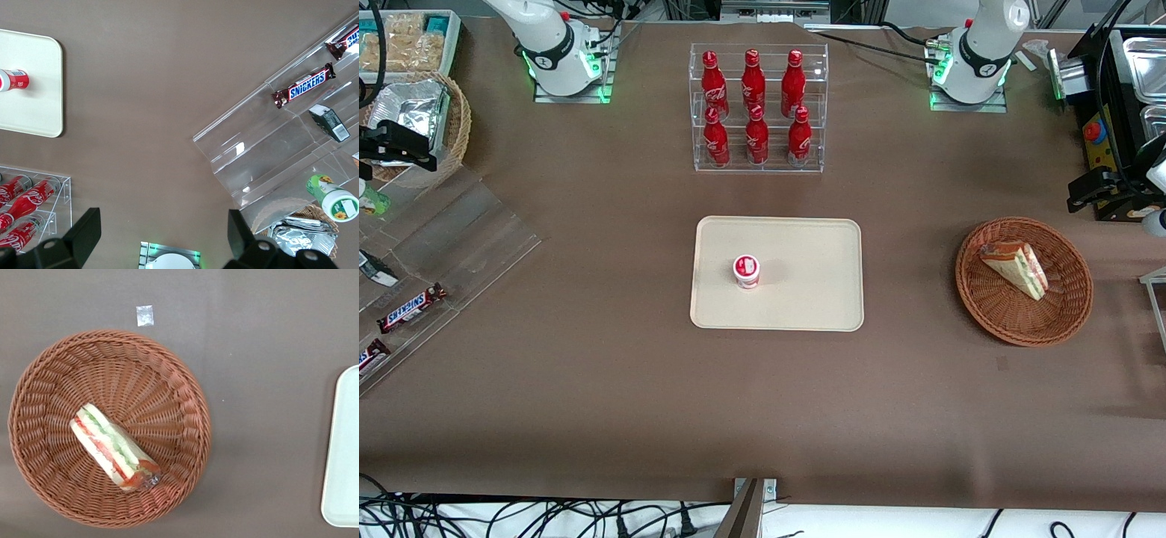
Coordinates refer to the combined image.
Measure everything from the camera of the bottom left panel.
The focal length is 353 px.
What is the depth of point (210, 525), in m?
0.593
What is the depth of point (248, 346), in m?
0.539
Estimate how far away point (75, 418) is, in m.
0.510
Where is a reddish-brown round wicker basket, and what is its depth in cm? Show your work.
Position in the image: (50, 485)
Edges: (8, 429), (209, 429)
Apparent size = 209 − 8 = 201 px
Physical size ≈ 29.3 cm
Depth = focal length × physical size ÷ apparent size = 353 × 29.3 ÷ 201 = 51.5 cm
